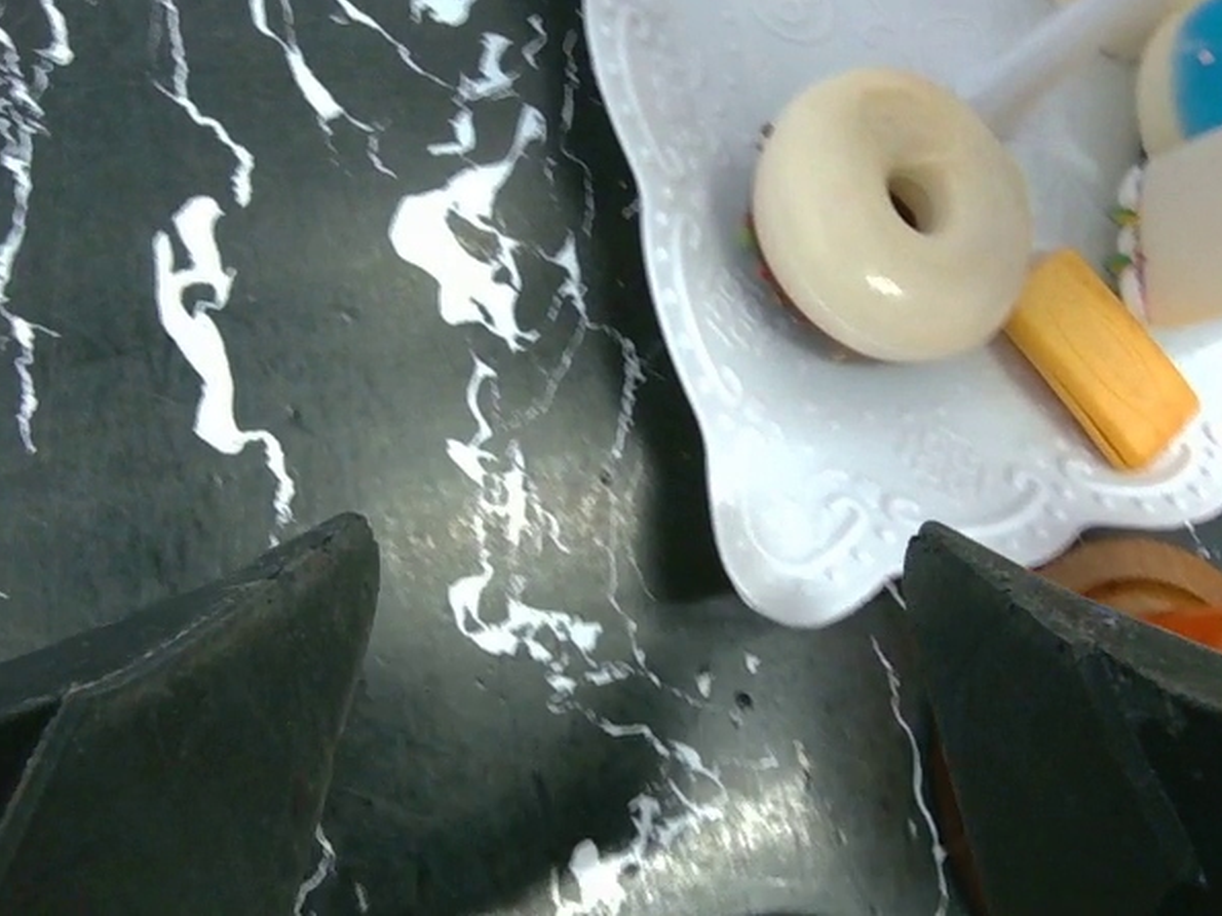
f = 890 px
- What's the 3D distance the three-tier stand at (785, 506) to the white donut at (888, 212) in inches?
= 2.6
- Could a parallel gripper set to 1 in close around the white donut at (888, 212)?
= No.
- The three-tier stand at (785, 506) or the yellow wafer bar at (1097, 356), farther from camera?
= yellow wafer bar
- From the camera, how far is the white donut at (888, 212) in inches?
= 7.4
